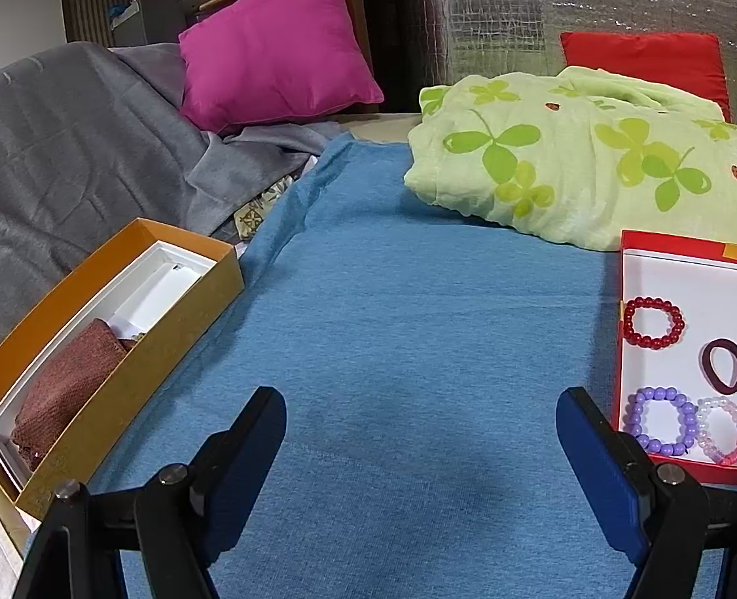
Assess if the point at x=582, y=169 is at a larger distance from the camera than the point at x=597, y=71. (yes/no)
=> no
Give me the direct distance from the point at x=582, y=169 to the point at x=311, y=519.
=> about 42 cm
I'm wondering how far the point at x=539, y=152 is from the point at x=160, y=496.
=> about 45 cm
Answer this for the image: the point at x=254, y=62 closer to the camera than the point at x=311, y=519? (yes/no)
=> no
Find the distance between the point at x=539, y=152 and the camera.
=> about 39 cm
